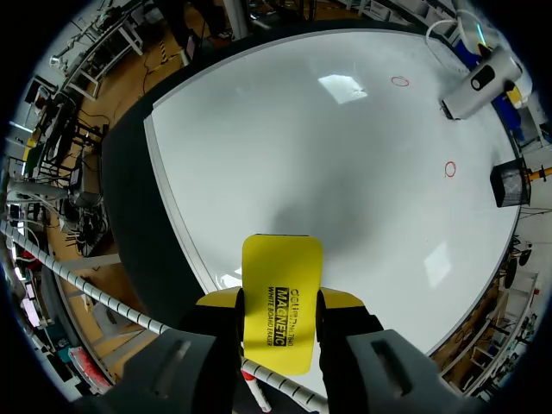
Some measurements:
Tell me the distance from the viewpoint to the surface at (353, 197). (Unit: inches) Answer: The camera is 7.0 inches from the surface at (353, 197).
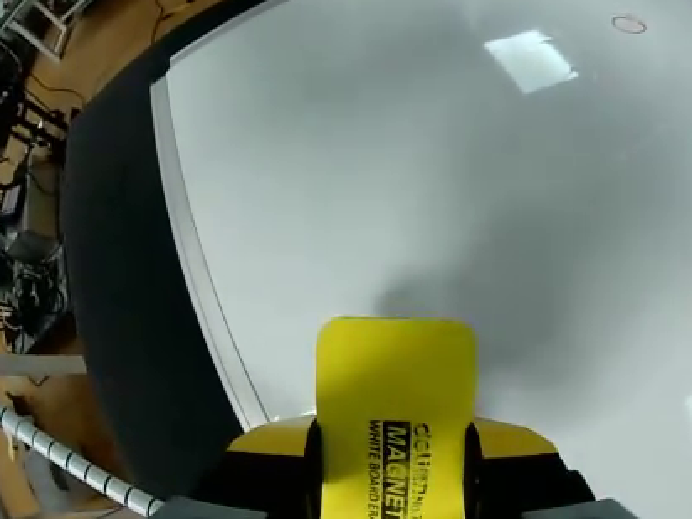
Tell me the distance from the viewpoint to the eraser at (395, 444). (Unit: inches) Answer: The camera is 3.5 inches from the eraser at (395, 444).
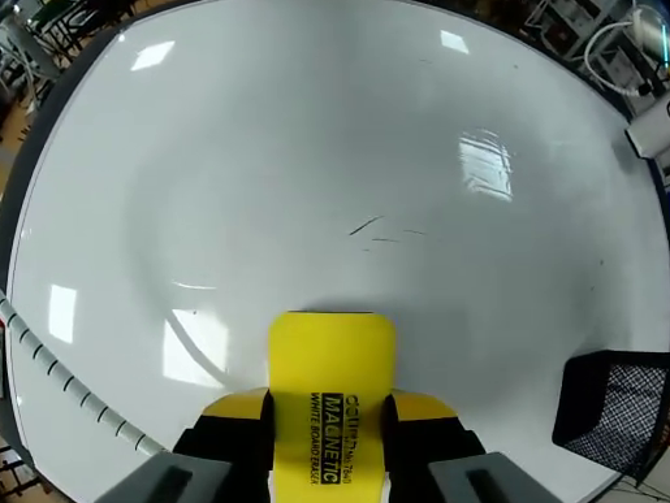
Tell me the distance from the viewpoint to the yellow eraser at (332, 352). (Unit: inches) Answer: The camera is 3.7 inches from the yellow eraser at (332, 352).
